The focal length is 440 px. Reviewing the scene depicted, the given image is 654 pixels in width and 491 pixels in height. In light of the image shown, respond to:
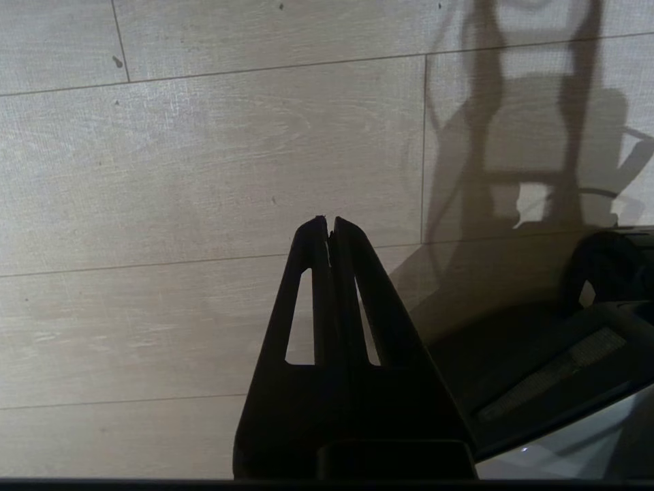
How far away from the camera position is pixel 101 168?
17.48 inches

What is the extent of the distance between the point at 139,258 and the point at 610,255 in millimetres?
483

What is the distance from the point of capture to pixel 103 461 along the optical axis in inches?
24.03

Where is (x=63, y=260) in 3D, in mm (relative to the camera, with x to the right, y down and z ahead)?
(-301, 17, 482)

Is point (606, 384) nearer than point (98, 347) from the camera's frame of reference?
Yes

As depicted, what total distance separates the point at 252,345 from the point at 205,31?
349 mm

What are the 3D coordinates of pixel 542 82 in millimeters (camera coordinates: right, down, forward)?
(205, -156, 442)

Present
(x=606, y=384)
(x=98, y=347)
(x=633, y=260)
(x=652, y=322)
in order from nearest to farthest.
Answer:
(x=606, y=384)
(x=652, y=322)
(x=633, y=260)
(x=98, y=347)

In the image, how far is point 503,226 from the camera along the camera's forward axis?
19.69 inches

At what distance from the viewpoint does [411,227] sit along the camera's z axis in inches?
19.43

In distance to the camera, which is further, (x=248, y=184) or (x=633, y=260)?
(x=248, y=184)

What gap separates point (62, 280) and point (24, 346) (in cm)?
11.7

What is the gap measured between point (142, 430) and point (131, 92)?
445mm

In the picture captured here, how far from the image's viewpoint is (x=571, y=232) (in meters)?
0.508

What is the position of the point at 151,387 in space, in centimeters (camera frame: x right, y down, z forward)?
(-22.9, 18.5, 56.0)

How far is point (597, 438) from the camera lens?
29.8cm

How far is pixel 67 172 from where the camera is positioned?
17.46 inches

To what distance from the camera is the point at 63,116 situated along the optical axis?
42.2cm

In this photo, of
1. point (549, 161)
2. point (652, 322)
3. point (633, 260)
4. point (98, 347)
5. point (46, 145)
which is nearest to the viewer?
point (652, 322)

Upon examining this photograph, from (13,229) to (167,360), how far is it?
234mm

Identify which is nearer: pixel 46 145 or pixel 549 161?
pixel 46 145

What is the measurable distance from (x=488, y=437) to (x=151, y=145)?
396 millimetres

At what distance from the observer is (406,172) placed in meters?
0.469
